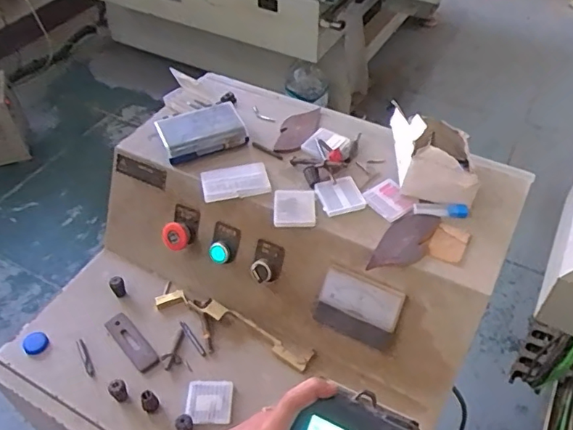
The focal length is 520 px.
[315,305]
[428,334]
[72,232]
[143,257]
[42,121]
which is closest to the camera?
[428,334]

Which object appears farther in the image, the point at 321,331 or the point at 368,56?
the point at 368,56

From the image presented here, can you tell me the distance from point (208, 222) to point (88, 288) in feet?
0.692

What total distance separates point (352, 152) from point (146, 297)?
36.2 centimetres

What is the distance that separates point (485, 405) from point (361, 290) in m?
1.225

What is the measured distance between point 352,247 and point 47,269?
1.725m

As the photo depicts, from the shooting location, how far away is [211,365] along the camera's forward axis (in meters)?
0.689

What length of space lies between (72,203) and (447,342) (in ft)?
6.558

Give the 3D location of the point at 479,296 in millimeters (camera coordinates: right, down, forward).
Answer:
(215, 91, 582)

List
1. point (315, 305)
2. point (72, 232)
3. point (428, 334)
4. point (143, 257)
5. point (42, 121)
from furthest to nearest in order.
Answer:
point (42, 121)
point (72, 232)
point (143, 257)
point (315, 305)
point (428, 334)

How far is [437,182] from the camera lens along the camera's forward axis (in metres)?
0.649

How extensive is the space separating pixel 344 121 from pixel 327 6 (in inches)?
51.39

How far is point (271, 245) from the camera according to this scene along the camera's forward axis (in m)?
0.688

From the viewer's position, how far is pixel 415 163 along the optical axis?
2.117ft

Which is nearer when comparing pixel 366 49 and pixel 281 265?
pixel 281 265

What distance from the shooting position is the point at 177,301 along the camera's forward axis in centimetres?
74.6

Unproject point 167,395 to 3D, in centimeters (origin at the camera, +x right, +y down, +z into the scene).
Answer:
(-15.1, 22.9, 66.4)

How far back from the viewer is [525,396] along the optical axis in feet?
5.336

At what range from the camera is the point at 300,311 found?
2.291 ft

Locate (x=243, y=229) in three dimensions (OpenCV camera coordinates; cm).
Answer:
(-5.9, 2.0, 71.0)

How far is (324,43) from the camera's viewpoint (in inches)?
83.71

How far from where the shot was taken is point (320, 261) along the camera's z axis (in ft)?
2.183
